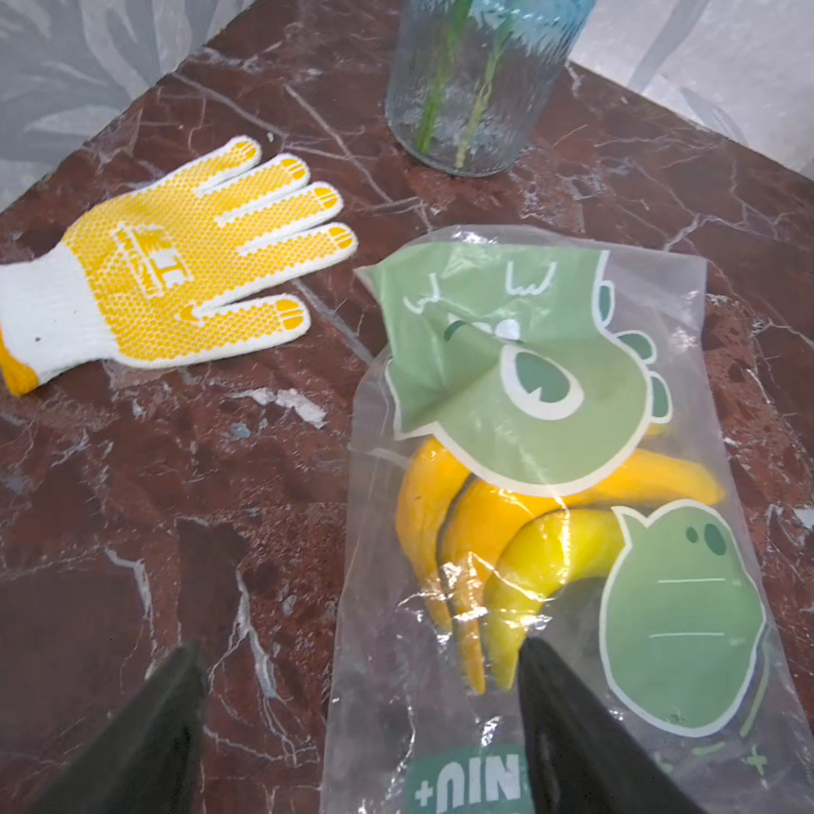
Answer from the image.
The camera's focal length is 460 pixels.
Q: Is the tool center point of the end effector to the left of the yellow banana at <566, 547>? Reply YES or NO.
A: YES
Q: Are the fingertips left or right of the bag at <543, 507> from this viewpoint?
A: left
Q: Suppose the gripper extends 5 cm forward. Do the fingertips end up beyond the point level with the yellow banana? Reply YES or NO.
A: NO
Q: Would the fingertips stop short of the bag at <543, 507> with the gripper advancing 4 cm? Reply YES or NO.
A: YES
